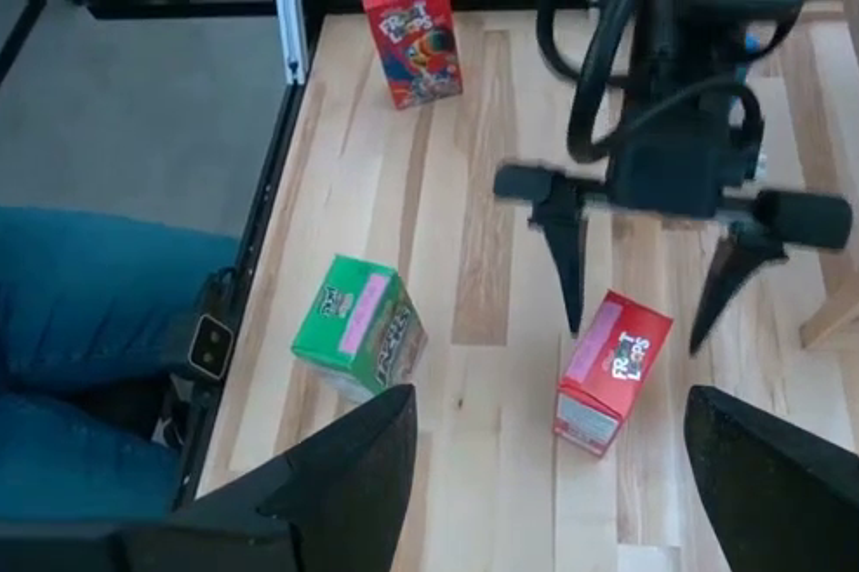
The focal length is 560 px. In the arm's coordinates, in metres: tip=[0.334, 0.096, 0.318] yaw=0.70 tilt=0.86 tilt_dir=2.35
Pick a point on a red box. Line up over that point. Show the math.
Red box: pixel (621, 343)
Going straight down, the gripper lands at: (558, 561)
Offset right in the image ≈ 0.043 m
Offset up in the image ≈ 0.108 m
Image right, in the arm's axes = (cos(yaw), sin(yaw)) = (cos(0.70), sin(0.70)) = (0.765, 0.644)
Image up, in the arm's axes = (-sin(yaw), cos(yaw)) = (-0.644, 0.765)
Move = offset right × image right + offset up × image up = 0.043 × (0.765, 0.644) + 0.108 × (-0.644, 0.765) = (-0.037, 0.110) m
New position = tip + move = (0.334, 0.096) + (-0.037, 0.110) = (0.297, 0.206) m
Distance to move = √((-0.037)² + 0.110²) = 0.116 m
Lined up already (within 0.02 m)? 0.116 ≥ 0.02, so no
